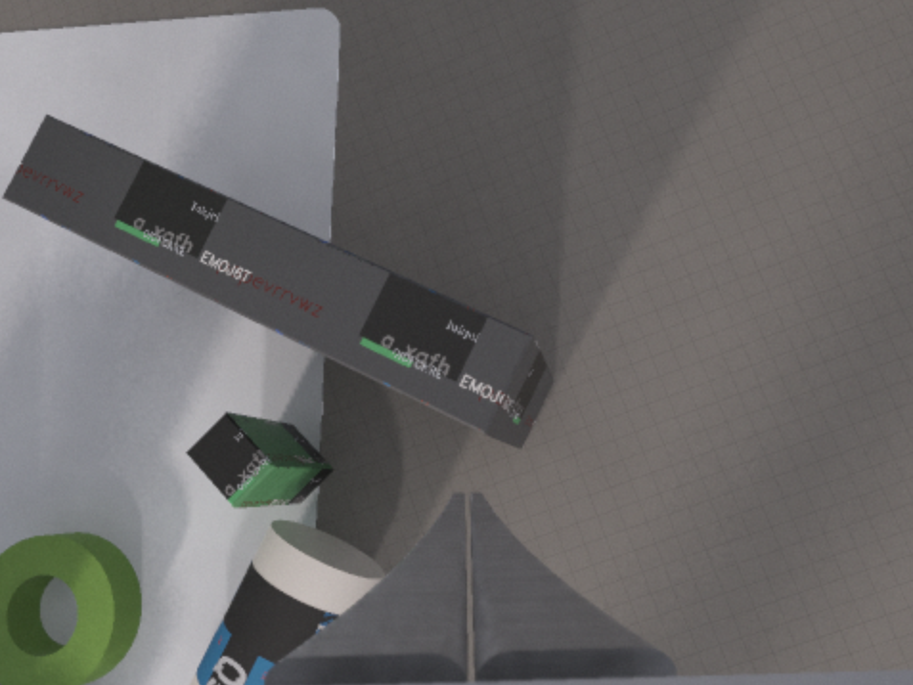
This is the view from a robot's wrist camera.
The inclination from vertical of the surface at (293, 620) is 73 deg.
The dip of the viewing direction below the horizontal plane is 75 deg.
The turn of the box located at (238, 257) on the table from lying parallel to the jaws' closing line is 28 deg.
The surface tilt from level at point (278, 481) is 90 deg.
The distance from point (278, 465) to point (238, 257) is 7.4 centimetres.
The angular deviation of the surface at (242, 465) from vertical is 90 deg.
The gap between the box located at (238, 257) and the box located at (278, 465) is 3.3 centimetres.
